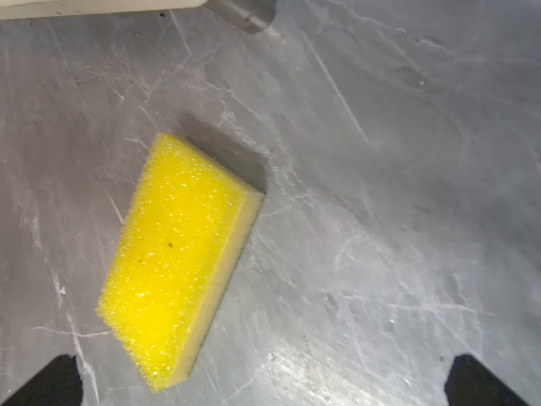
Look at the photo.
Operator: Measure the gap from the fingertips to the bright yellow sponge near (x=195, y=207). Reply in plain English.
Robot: The gap from the gripper tips to the bright yellow sponge near (x=195, y=207) is around 102 mm.
